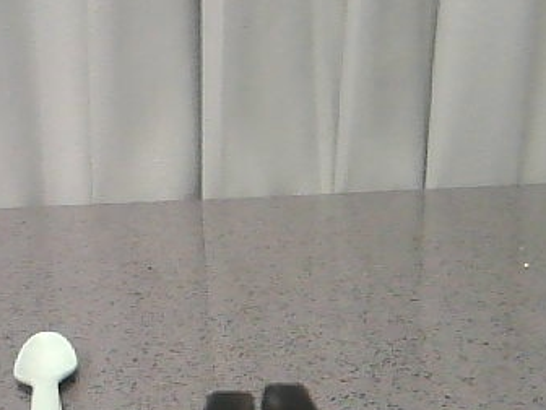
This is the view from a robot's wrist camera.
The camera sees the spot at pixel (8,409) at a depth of 39.2 centimeters.
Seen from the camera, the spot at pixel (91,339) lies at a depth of 47.1 centimeters.
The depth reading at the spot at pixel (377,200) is 77.2 centimeters.
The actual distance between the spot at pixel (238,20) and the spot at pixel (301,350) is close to 38.7 centimeters.
